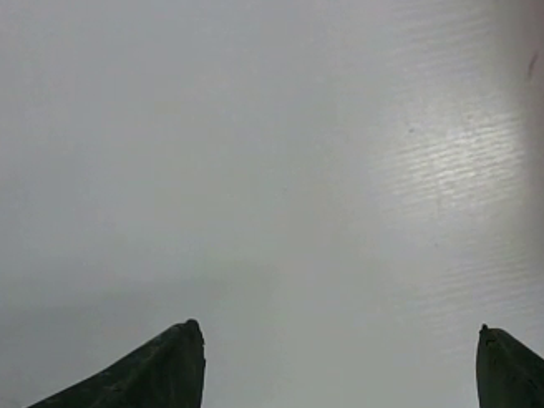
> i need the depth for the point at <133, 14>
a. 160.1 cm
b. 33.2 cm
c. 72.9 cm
b
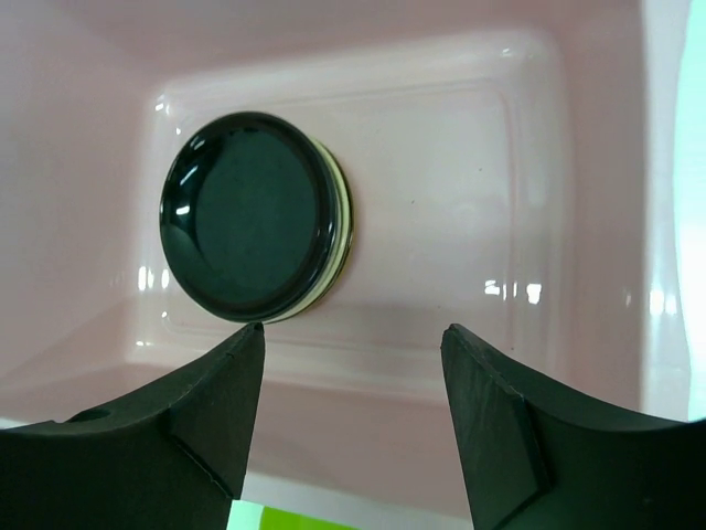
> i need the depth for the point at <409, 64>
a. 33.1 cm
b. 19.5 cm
a
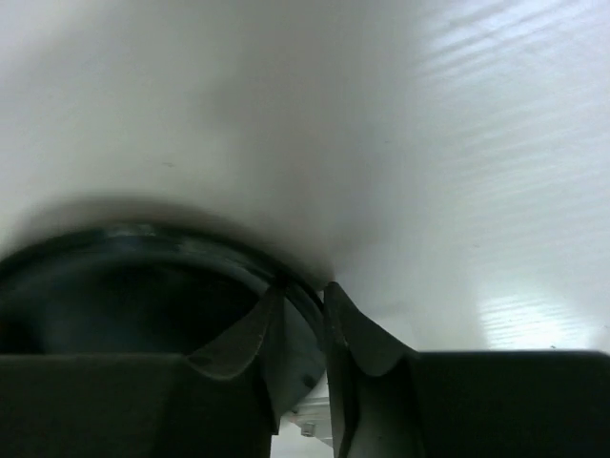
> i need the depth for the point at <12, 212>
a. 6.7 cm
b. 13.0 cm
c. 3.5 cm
b
